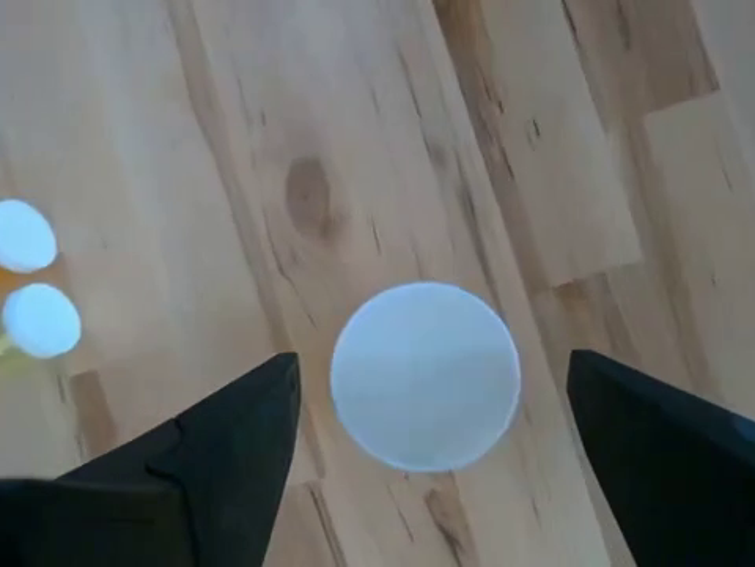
Query: Can you estimate how wide the white cap at pixel (43, 328) actually is? Measure in meters. No need to be exact. Reply in plain English.
Result: 0.02 m or so.
Query: Tell me the distance from the camera to the orange bottle at pixel (0, 246). Measure in meters. No need to be exact. Reply in plain English.
Result: The camera is 0.18 m from the orange bottle at pixel (0, 246).
